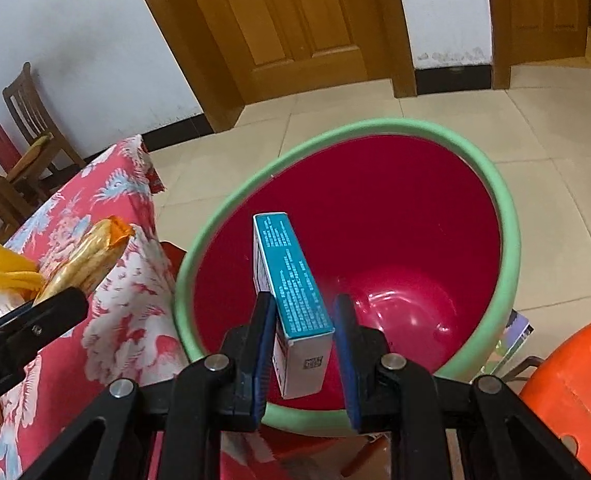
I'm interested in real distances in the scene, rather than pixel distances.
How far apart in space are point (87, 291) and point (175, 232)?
3.498 feet

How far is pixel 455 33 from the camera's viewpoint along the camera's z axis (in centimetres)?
93.0

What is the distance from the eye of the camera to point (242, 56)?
136.3 centimetres

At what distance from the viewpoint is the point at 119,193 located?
316mm

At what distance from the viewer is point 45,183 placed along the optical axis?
6.010ft

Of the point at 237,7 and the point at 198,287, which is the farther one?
the point at 237,7

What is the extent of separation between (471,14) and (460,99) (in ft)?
1.231

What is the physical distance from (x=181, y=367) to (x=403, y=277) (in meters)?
0.311

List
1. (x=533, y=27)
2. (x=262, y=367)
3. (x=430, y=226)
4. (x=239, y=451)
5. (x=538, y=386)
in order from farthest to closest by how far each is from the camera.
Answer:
(x=533, y=27)
(x=430, y=226)
(x=538, y=386)
(x=239, y=451)
(x=262, y=367)

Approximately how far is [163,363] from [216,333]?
0.071 meters

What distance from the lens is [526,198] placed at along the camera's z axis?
742 millimetres

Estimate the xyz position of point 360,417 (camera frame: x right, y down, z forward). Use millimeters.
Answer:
(15, 43, 68)

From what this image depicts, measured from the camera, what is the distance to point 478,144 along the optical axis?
92.4 centimetres

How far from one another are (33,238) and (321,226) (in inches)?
16.32

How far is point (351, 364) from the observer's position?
0.271 feet

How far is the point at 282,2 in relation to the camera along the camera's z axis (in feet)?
3.667

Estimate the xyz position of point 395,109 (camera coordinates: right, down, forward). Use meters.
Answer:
(0.407, -0.528, 1.175)

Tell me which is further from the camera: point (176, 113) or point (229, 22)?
point (176, 113)

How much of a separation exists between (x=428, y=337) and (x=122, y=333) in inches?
13.19

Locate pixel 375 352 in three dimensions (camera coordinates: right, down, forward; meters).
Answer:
(0.023, 0.033, 0.087)

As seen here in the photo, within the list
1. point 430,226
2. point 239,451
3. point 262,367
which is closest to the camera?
point 262,367

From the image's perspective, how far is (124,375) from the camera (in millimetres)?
169

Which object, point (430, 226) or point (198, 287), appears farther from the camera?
point (430, 226)
